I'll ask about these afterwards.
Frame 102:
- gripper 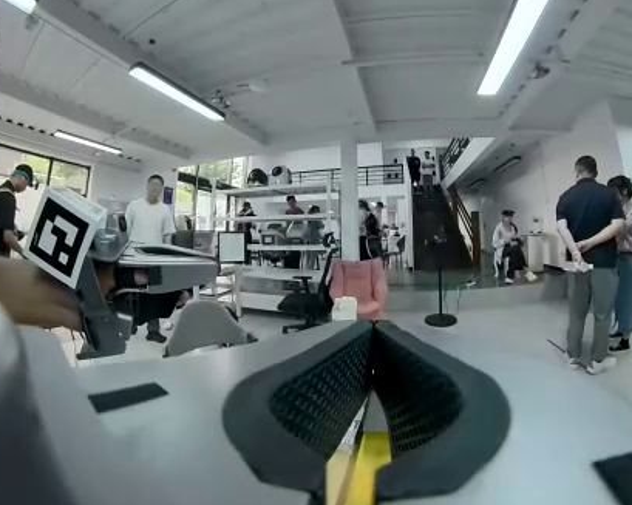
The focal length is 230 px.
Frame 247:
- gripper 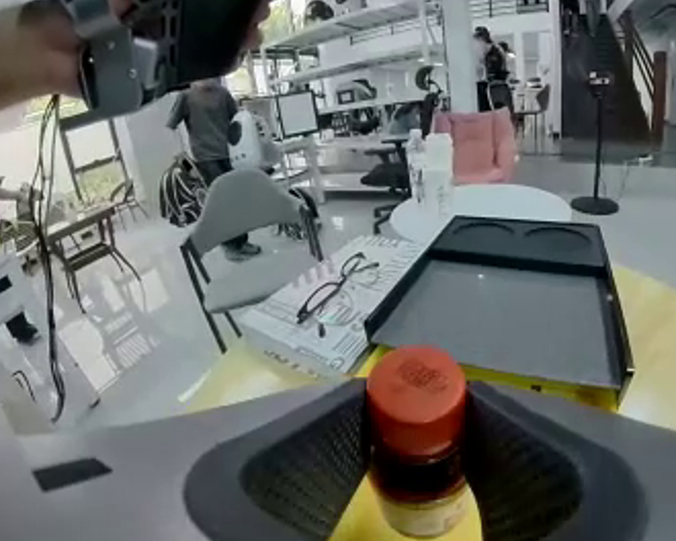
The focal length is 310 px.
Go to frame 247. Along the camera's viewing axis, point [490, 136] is 2.1 metres out.
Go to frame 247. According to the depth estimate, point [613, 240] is 1.6 metres from the camera.
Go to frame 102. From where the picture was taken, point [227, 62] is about 2.0 metres away.
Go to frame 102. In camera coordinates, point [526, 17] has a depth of 0.6 metres.
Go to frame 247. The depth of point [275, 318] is 0.4 metres.
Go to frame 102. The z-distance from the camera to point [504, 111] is 2.3 metres.
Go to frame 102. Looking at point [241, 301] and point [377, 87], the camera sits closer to point [377, 87].
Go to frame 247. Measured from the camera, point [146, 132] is 5.2 metres away.
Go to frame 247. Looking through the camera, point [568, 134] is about 3.5 metres away.
